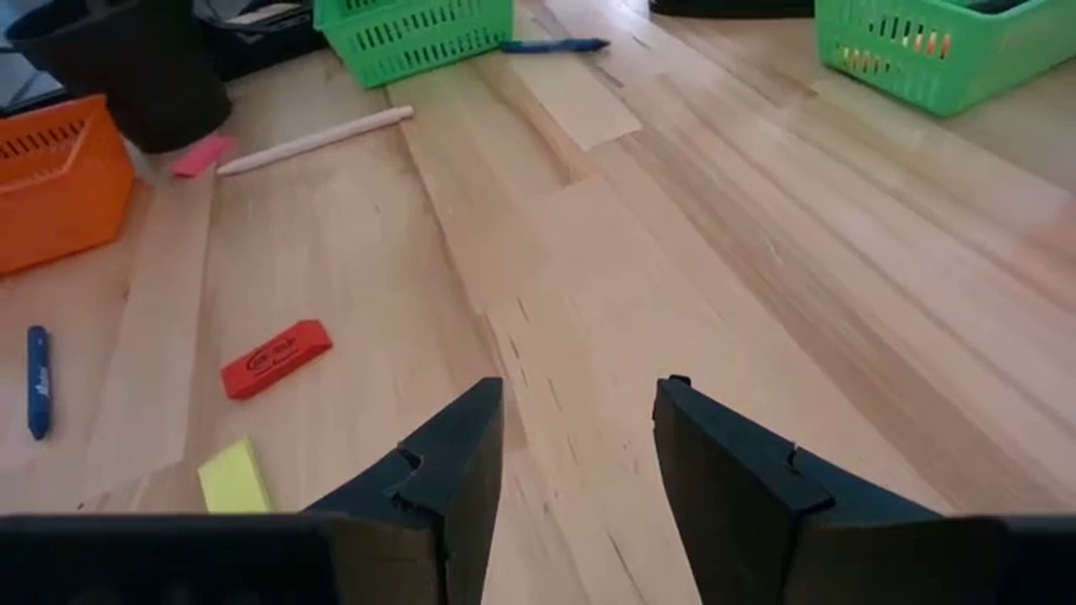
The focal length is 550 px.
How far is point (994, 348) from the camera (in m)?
0.195
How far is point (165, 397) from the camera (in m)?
0.257
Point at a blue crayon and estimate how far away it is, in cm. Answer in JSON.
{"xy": [39, 380], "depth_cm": 27.5}
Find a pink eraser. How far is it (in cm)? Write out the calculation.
Pixel: (207, 150)
Edge pixels: (174, 175), (226, 137)
Apparent size = √((226 − 174)² + (175 − 137)²) = 64 px
Actual size ≈ 4.8 cm
Depth = focal length × actual size / apparent size = 550 × 4.8 / 64 = 41.2 cm
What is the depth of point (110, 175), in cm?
36.2
